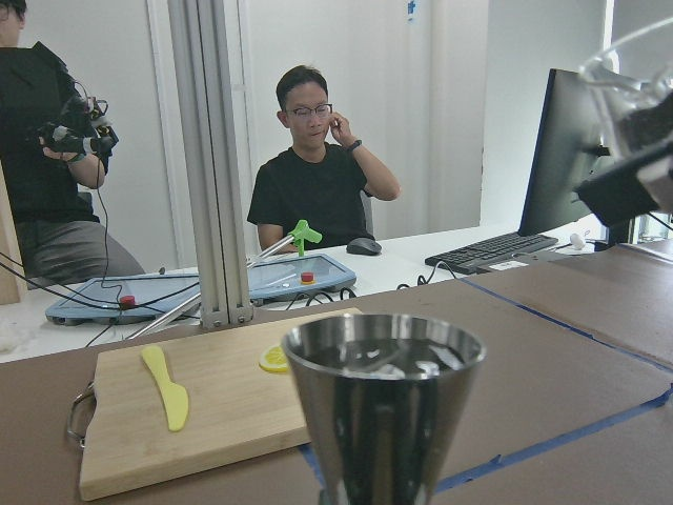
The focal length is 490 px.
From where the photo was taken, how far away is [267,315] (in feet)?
2.271

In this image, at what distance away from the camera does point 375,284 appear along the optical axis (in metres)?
1.151

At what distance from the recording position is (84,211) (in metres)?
1.560

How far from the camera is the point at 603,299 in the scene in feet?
2.404

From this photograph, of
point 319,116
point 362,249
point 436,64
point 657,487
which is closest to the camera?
point 657,487

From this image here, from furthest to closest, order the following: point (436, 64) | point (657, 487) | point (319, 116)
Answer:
1. point (436, 64)
2. point (319, 116)
3. point (657, 487)

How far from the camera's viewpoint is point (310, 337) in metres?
0.155

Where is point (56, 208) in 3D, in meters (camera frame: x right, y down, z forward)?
(-0.847, -0.140, 1.472)

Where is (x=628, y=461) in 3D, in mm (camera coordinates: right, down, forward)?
(233, 165, 389)

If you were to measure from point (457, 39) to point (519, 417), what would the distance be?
2290 mm

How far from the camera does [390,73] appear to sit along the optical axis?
2752 millimetres

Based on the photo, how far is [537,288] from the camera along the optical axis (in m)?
0.788

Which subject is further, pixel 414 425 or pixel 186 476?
pixel 186 476

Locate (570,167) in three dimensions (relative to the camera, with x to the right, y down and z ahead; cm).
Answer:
(49.2, -18.4, 103.1)

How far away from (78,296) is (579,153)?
3.674 ft

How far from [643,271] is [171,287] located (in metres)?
0.931

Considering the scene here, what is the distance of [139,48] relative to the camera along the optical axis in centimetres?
225.0

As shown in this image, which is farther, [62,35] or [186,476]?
[62,35]

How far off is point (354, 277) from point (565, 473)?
769mm

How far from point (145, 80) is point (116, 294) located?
5.236 ft

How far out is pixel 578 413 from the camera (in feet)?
1.488

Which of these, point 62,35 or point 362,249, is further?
point 62,35

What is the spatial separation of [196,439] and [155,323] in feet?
1.733
